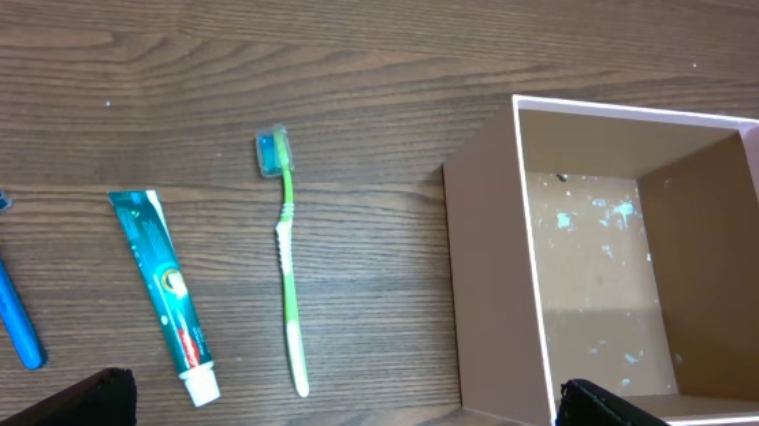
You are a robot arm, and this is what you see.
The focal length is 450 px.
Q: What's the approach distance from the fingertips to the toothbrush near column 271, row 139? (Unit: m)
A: around 0.244 m
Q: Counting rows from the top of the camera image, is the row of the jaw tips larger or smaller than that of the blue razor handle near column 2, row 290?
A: larger
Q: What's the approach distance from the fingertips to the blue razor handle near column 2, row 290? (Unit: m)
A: around 0.145 m
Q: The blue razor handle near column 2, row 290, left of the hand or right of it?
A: left
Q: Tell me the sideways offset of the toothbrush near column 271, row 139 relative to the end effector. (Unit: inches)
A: left 2.0 in
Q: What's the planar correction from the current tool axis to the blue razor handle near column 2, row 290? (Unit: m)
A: left 0.199 m, then down 0.068 m
